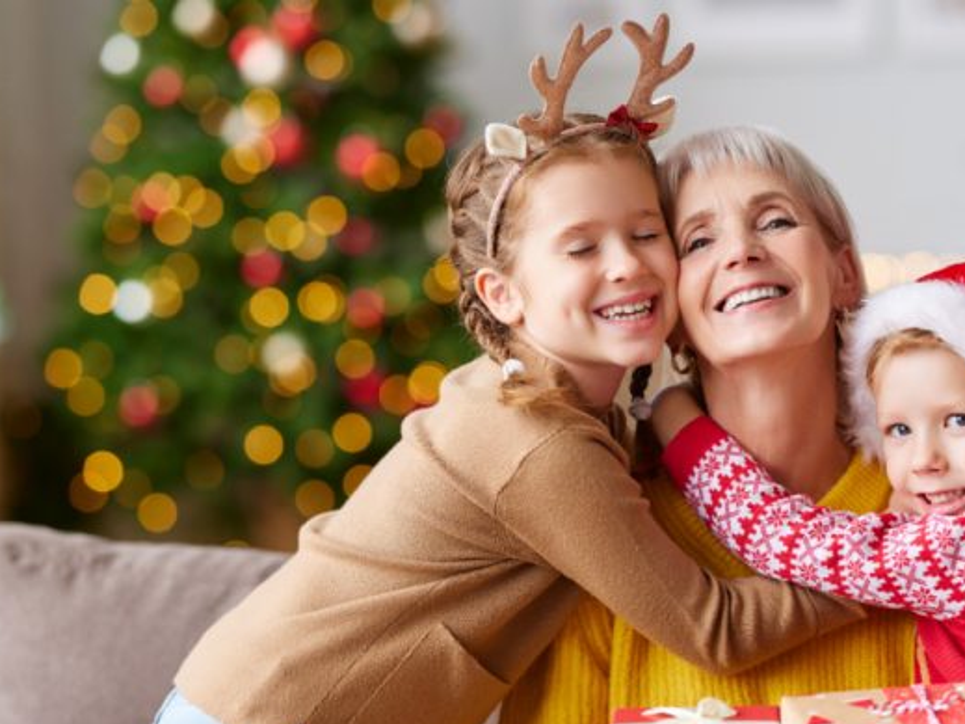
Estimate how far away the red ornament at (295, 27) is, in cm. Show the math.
Edges: (296, 4), (296, 50)
True span ≈ 13.0 cm
Span in the image = 50 - 4 = 46 px
Focal length ≈ 1910 px
Depth = focal length × true span / span in the image = 1910 × 13.0 / 46 = 539.8 cm
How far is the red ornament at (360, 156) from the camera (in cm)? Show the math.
Edges: (371, 136), (345, 176)
True span ≈ 13.6 cm
Span in the image = √((371 - 345)² + (176 - 136)²) = 48 px
Depth = focal length × true span / span in the image = 1910 × 13.6 / 48 = 541.2 cm
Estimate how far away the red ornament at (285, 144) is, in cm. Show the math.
Edges: (287, 115), (287, 166)
True span ≈ 14.2 cm
Span in the image = 166 - 115 = 51 px
Depth = focal length × true span / span in the image = 1910 × 14.2 / 51 = 531.8 cm
